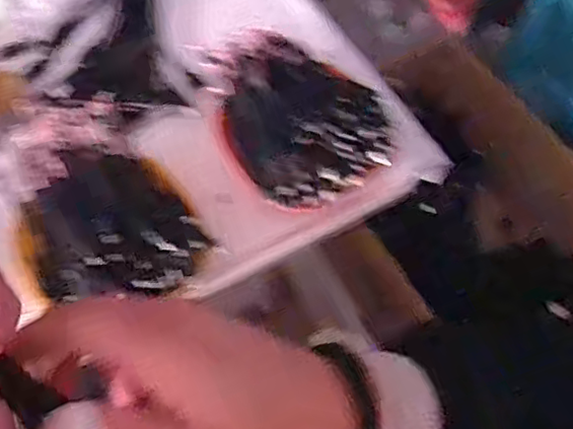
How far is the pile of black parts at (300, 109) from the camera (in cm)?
54.0
